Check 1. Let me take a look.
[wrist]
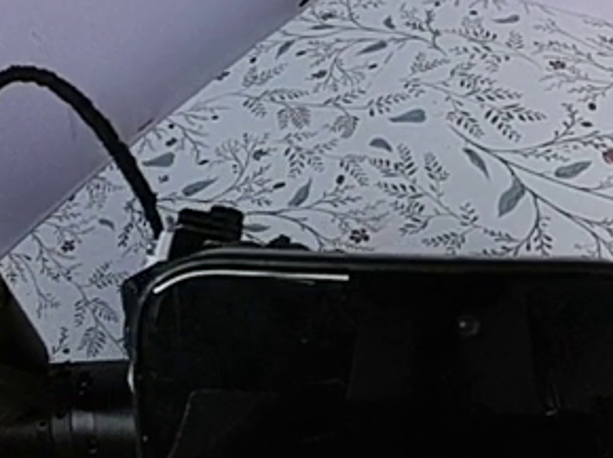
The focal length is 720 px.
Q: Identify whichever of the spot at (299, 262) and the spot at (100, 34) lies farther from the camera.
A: The spot at (100, 34) is the more distant one.
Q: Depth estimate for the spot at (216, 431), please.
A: I'd say 0.089 meters.
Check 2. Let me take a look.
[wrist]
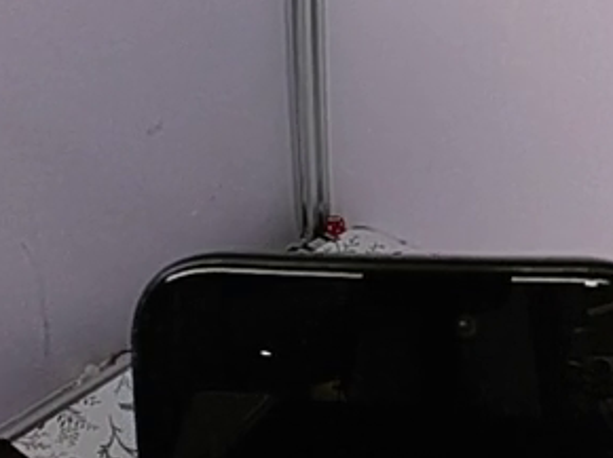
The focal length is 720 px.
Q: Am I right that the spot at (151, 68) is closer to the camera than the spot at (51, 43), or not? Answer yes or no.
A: No.
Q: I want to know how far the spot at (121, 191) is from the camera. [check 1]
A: About 0.624 meters from the camera.
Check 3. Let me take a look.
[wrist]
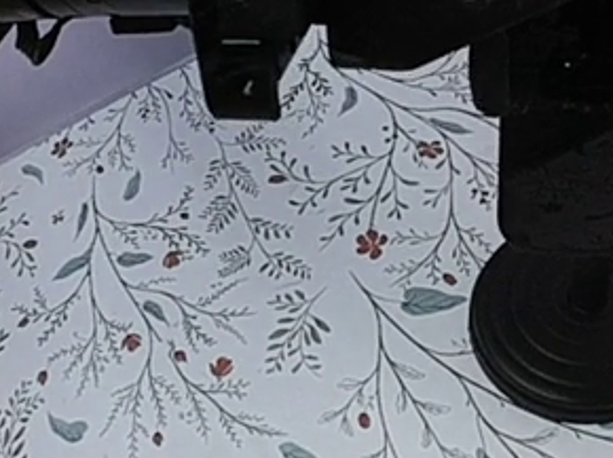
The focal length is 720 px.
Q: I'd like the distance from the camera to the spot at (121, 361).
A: The camera is 0.379 meters from the spot at (121, 361).
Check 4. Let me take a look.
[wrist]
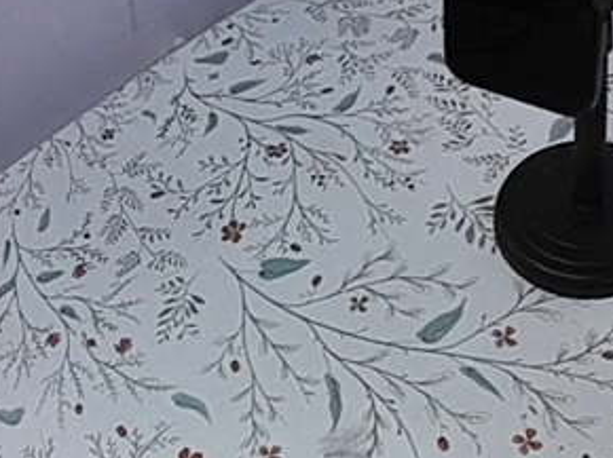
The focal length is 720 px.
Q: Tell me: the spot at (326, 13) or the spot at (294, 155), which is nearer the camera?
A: Should be the spot at (294, 155).
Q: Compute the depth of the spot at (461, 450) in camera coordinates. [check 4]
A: Maybe 0.340 meters.
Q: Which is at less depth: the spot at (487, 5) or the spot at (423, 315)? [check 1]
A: The spot at (423, 315).
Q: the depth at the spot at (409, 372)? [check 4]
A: 0.377 meters or so.
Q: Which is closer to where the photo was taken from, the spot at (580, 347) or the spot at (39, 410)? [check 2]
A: The spot at (580, 347) is nearer the lens.
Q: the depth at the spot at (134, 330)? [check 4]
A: Somewhere near 0.445 meters.
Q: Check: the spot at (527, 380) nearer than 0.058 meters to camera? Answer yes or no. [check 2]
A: No.
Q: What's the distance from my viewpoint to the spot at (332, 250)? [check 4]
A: The camera is 0.445 meters from the spot at (332, 250).
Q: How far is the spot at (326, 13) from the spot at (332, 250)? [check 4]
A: 0.271 meters
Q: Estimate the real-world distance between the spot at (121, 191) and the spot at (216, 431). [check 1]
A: Approximately 0.560 meters.
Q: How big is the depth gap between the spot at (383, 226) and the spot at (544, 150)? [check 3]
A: That's about 0.225 meters.
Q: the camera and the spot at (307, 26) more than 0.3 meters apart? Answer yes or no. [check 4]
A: Yes.
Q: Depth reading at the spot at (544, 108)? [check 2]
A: Looks like 0.617 meters.
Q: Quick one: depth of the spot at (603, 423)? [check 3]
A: It's 0.298 meters away.
